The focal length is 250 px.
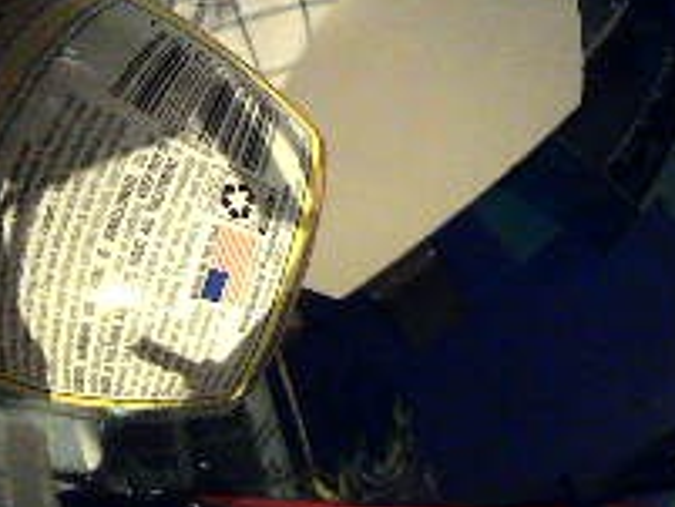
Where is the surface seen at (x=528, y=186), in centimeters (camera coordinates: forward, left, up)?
(135.4, -123.6, 41.8)

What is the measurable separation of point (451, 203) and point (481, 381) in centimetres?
104.8

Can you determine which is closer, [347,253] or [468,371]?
[347,253]

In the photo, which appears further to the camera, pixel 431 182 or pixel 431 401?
pixel 431 401

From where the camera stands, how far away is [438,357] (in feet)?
4.168

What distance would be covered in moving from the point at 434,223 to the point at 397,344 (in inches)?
44.26

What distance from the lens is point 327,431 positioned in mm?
1475

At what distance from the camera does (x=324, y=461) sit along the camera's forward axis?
130.8 centimetres

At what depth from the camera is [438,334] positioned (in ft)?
4.343

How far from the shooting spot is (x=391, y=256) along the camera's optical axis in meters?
0.567

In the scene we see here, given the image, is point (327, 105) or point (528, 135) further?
point (528, 135)

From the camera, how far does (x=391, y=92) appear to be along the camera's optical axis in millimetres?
279

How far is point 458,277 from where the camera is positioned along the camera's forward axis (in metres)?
1.408

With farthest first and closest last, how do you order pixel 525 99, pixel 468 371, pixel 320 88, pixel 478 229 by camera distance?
pixel 478 229 → pixel 468 371 → pixel 525 99 → pixel 320 88

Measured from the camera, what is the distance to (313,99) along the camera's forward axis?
0.253 meters

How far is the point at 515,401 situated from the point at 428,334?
58.8 centimetres

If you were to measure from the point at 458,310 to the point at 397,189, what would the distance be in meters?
1.154

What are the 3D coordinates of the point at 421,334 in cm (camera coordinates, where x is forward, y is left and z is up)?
(137.4, -48.5, -46.0)

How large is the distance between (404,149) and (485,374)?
1224 mm

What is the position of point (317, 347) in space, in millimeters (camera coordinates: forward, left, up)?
(1875, 149, -730)

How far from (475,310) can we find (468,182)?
1026 millimetres

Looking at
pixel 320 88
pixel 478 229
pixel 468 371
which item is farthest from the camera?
pixel 478 229

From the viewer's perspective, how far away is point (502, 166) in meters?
0.484
